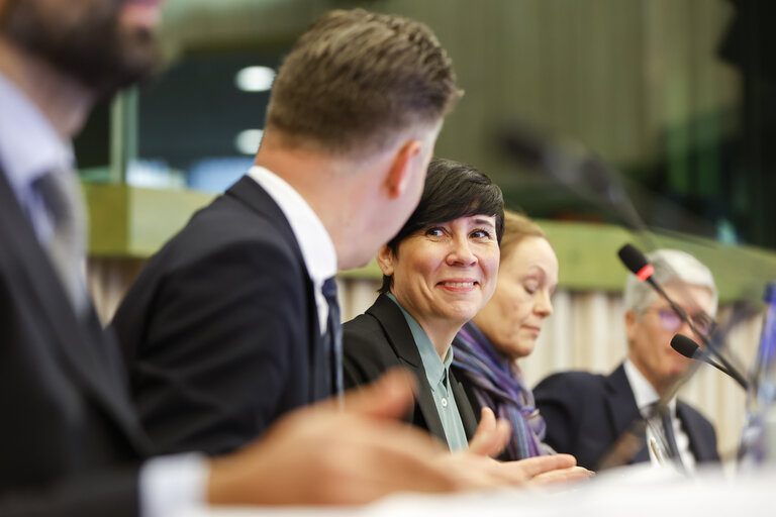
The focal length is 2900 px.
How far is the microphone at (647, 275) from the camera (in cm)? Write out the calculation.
Edge pixels: (621, 246), (748, 385)
Physical span parallel to the image plane ≈ 22.0 cm
Span in pixels = sqrt((748 - 621)^2 + (385 - 246)^2) = 188 px
Distance = focal length * physical span / span in pixels = 2900 * 22.0 / 188 = 339.4 cm
